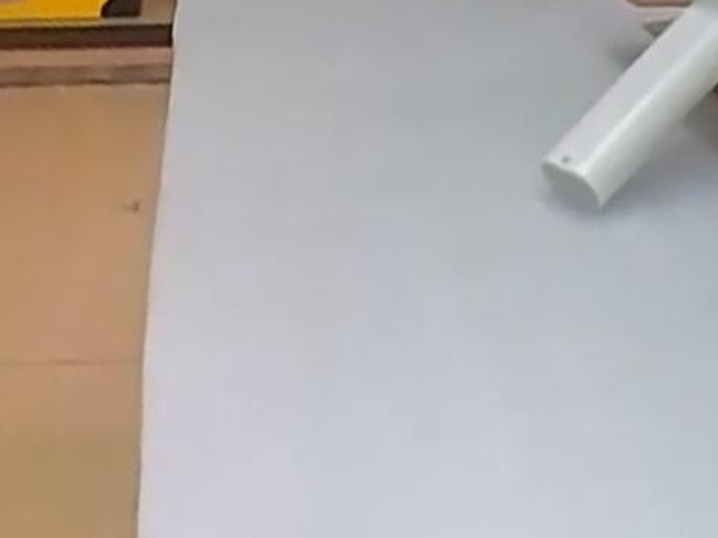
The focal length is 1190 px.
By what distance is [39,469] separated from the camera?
158.6cm

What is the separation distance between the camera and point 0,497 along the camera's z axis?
1606 millimetres

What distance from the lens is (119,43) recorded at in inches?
87.02

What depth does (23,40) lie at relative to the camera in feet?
7.021

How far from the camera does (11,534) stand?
161.4 centimetres

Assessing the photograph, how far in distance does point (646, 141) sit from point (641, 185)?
2.0 centimetres

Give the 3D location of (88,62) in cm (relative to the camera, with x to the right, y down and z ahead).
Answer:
(-50.1, -38.2, 218.1)

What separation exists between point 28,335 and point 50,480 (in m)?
0.194

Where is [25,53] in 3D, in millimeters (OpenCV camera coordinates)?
(-605, -391, 2132)

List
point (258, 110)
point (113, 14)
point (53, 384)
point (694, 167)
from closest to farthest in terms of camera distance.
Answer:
1. point (694, 167)
2. point (258, 110)
3. point (53, 384)
4. point (113, 14)

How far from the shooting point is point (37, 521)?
5.262ft

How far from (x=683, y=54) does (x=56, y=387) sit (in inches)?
46.85

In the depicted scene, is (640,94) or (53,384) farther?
(53,384)

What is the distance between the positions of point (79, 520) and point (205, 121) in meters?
0.738

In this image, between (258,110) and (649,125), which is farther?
(258,110)

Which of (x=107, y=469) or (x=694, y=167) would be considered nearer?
(x=694, y=167)

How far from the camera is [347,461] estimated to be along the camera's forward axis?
1072 mm

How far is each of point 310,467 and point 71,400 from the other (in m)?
0.544

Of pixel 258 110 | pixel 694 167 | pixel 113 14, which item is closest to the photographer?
pixel 694 167

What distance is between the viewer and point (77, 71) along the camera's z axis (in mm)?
2202

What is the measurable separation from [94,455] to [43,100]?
0.848 m

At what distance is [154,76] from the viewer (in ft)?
7.441

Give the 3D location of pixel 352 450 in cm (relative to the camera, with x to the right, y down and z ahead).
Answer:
(-0.6, 16.3, 107.9)
